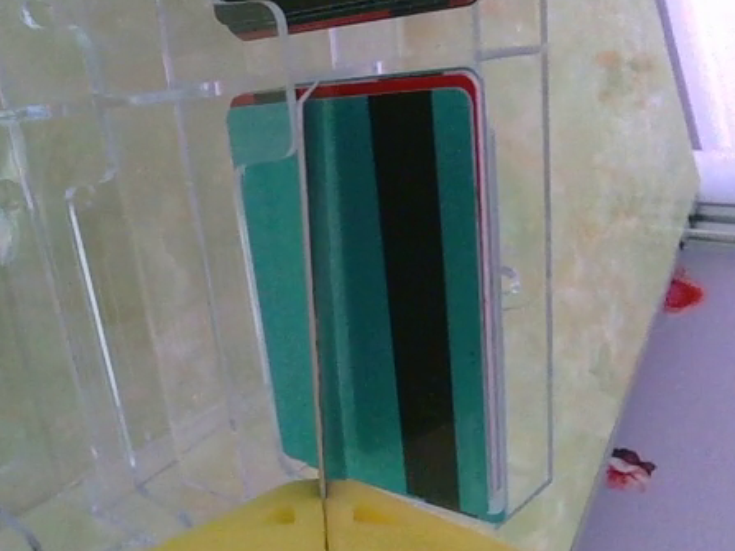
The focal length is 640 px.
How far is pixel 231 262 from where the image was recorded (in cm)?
19.7

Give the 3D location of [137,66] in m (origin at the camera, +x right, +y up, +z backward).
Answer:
(-0.061, 0.055, -0.164)

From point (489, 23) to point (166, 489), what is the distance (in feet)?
0.758

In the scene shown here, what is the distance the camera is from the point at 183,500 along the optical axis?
0.196 metres

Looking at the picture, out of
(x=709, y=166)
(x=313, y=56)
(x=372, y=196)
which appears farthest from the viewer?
(x=709, y=166)

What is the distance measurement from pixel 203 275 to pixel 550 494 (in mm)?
310

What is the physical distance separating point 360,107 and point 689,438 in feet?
1.831

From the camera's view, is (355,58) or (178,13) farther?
(355,58)

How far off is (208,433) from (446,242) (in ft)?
0.421

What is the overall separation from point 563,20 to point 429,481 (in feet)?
0.956

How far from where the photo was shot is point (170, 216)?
0.179 m

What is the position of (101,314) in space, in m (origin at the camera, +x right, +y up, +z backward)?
(-0.072, -0.011, -0.166)

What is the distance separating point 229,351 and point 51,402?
0.188 feet

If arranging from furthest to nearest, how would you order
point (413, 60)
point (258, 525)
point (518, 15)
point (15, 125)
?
point (518, 15)
point (413, 60)
point (15, 125)
point (258, 525)

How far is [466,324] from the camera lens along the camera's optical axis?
10.6cm

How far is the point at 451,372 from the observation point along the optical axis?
0.364 ft

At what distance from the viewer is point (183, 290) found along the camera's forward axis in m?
0.186

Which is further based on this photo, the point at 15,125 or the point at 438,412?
the point at 15,125

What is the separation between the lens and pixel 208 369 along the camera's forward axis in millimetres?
196

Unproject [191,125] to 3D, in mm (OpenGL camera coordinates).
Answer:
(-51, 43, -180)

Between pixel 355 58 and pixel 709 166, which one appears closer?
pixel 355 58

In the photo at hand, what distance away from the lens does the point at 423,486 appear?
122mm

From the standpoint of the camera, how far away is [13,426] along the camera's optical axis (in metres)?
0.153
